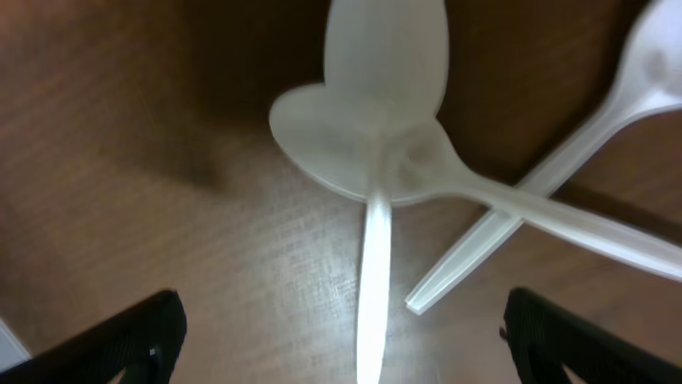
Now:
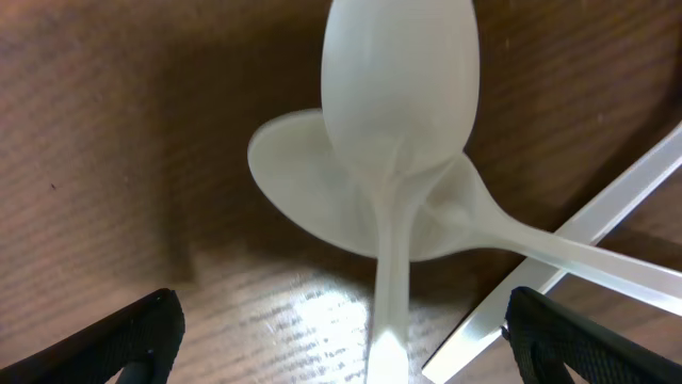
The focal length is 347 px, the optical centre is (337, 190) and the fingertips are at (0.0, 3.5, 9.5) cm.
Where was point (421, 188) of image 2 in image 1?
[401, 147]
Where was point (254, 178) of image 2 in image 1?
[273, 136]
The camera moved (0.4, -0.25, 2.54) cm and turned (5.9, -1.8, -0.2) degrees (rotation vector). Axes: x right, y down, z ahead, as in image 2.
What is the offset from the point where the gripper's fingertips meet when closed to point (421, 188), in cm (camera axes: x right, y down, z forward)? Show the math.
In image 1: (401, 147)
Lens distortion: small
Without the rotation = (401, 147) rotated by (-5.9, 1.8, 0.2) degrees = (412, 183)
Disparity in x = 412 - 421 = -9 px, too small to triangulate
Depth by eye ≈ 9.0 cm
Right of the camera = (x - centre x) × depth / focal length = (421 - 337) × 9.0 / 347 = 2.2 cm
Down from the camera = (y - centre y) × depth / focal length = (188 - 190) × 9.0 / 347 = -0.1 cm
Offset = (right, down, depth) - fingertips = (2.2, -0.1, 9.0) - (0.0, 3.5, 9.5) = (2.2, -3.6, -0.5) cm
Would closing now pinch that exact spot? no
